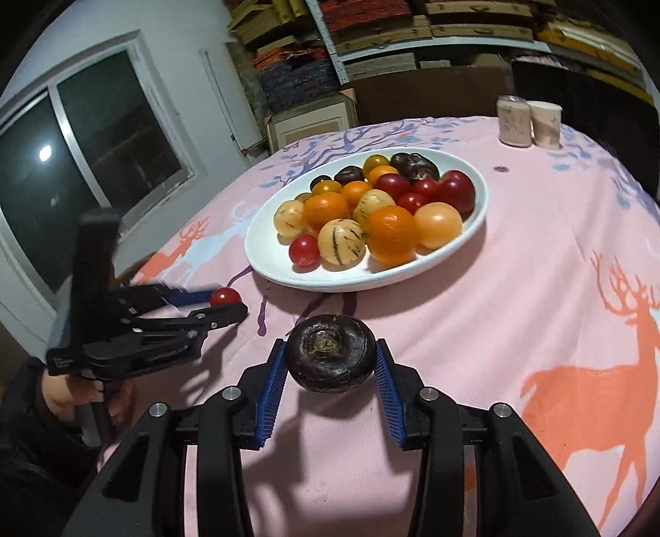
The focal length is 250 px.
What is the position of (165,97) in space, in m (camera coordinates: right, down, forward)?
(-0.935, -1.029, 0.904)

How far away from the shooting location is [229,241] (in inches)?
13.16

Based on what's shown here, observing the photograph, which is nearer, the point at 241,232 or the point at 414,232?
the point at 414,232

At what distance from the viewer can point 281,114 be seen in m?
1.384

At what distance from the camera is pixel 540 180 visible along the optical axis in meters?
0.228

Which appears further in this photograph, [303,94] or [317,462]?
[303,94]

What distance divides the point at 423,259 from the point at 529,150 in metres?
0.380

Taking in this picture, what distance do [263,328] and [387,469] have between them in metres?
0.146

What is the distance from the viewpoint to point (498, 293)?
0.501 feet

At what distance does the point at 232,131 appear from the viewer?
1319mm

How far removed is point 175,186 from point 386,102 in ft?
4.169

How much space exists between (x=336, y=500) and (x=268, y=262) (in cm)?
20.6

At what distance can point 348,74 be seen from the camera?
3.582 ft

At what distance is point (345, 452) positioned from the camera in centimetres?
11.6

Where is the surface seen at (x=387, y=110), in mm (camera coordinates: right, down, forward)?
(293, -911, 1107)

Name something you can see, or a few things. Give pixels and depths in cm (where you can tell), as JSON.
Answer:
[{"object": "window", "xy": [83, 157]}, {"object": "tomato", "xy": [225, 295], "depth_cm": 21.6}, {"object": "dark purple-black round fruit", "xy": [331, 358], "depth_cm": 10.8}, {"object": "plate", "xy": [474, 223], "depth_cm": 15.9}]

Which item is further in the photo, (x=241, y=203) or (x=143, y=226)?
(x=143, y=226)

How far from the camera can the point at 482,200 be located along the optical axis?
182mm
